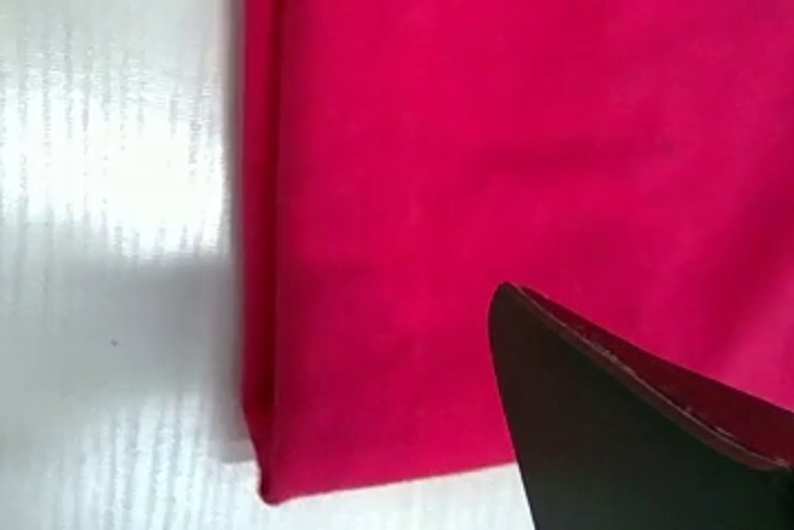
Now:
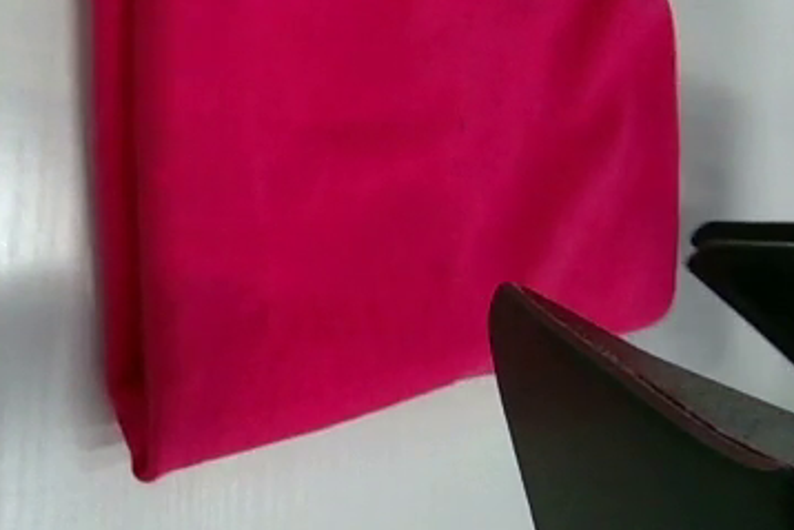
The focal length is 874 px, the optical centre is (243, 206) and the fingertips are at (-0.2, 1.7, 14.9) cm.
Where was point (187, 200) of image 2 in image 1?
[329, 219]
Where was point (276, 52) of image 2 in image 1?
[438, 69]
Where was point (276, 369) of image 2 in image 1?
[418, 404]
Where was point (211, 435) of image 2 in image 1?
[342, 466]
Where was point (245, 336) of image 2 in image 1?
[385, 366]
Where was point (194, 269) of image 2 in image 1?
[329, 294]
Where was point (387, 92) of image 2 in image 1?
[574, 111]
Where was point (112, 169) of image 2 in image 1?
[256, 179]
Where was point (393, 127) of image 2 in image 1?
[580, 150]
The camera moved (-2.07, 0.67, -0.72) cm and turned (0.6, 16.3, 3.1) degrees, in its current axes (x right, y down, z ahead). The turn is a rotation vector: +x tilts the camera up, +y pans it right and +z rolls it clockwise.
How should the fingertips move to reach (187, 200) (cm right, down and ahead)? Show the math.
Match in image 1: (329, 219)
Lens distortion: small
With the camera's turn undone = (329, 219) rotated by (-0.6, -16.3, -3.1) degrees = (79, 231)
Parallax in x = 79 - 187 = -108 px
Pixels from centre = 79 - 243 = -164 px
Depth = (focal length * move right - pixels from centre * move ahead) / parallax = (874 * (-2.07) - (-164) * (-0.72)) / (-108) = (-1809.18 - 118.08) / (-108) = -1927.26 / (-108) = 17.8 cm
Right of the camera = (x - centre x) * depth / focal length = (187 - 243) * 17.8 / 874 = -1.1 cm
Down from the camera = (y - centre y) * depth / focal length = (200 - 206) * 17.8 / 874 = -0.1 cm
From the fingertips = (right, down, depth) - fingertips = (-1.1, -0.1, 17.8) - (-0.2, 1.7, 14.9) = (-0.9, -1.8, 2.9) cm
Is that point where the fingertips would close? no
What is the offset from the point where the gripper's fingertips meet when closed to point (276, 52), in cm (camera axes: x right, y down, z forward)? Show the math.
Match in image 1: (438, 69)
Lens distortion: small
With the camera's turn undone = (438, 69) rotated by (-0.6, -16.3, -3.1) degrees = (179, 78)
Parallax in x = 179 - 276 = -97 px
Pixels from centre = 179 - 243 = -64 px
Depth = (focal length * move right - pixels from centre * move ahead) / parallax = (874 * (-2.07) - (-64) * (-0.72)) / (-97) = (-1809.18 - 46.08) / (-97) = -1855.26 / (-97) = 19.1 cm
Right of the camera = (x - centre x) * depth / focal length = (276 - 243) * 19.1 / 874 = 0.7 cm
Down from the camera = (y - centre y) * depth / focal length = (52 - 206) * 19.1 / 874 = -3.4 cm
From the fingertips = (right, down, depth) - fingertips = (0.7, -3.4, 19.1) - (-0.2, 1.7, 14.9) = (0.9, -5.1, 4.2) cm
Is that point where the fingertips would close? no
